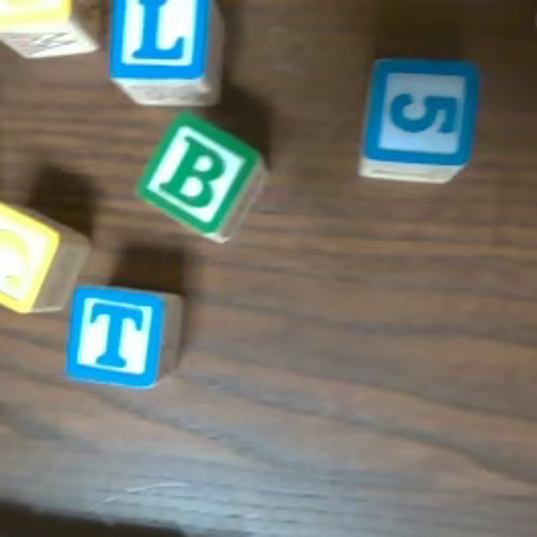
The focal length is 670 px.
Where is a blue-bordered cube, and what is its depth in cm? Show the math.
Pixel: (123, 354)
Opposite edges: (118, 384), (129, 290)
Size in the image = √((129 − 118)² + (384 − 290)²) = 95 px
Real size ≈ 3.0 cm
Distance = focal length × real size / size in the image = 670 × 3.0 / 95 = 21.2 cm
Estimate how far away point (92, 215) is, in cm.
24.5
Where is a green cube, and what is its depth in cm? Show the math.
Pixel: (205, 176)
Opposite edges: (178, 221), (229, 135)
Size in the image = √((229 − 178)² + (221 − 135)²) = 100 px
Real size ≈ 3.1 cm
Distance = focal length × real size / size in the image = 670 × 3.1 / 100 = 20.8 cm
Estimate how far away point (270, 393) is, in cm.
23.8
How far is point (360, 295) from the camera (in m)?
0.230
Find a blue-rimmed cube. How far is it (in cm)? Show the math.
Pixel: (421, 111)
Opposite edges: (367, 114), (475, 125)
Size in the image = √((475 − 367)² + (125 − 114)²) = 109 px
Real size ≈ 3.1 cm
Distance = focal length × real size / size in the image = 670 × 3.1 / 109 = 19.1 cm
